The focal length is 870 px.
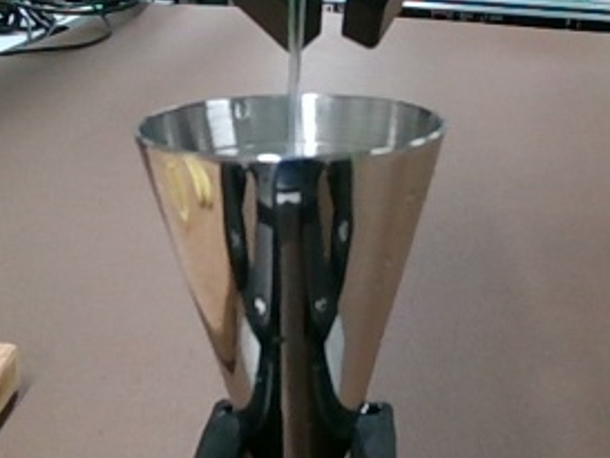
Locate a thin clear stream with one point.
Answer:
(298, 7)

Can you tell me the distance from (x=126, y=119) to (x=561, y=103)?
16.20 inches

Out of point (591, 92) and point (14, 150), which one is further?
point (591, 92)

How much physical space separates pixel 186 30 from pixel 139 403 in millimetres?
855

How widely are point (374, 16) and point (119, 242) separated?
31.8 cm

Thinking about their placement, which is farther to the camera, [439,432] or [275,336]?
[439,432]

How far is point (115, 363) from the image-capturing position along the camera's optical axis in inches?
14.61

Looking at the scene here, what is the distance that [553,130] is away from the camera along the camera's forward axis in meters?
0.732

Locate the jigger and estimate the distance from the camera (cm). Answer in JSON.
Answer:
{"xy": [289, 217], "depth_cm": 11.5}

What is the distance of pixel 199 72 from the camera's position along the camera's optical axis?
89.0 cm

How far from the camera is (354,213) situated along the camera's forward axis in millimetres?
117

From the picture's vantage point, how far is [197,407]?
0.344 meters

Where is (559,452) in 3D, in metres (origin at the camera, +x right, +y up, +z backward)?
(0.093, -0.081, -0.322)

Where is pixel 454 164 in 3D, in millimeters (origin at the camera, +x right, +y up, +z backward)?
(111, 49, -635)

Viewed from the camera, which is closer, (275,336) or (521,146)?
(275,336)

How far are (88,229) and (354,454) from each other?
1.248ft

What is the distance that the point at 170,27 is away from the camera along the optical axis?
114.2 centimetres

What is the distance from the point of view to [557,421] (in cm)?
33.9

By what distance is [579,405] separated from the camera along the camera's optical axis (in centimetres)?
34.9
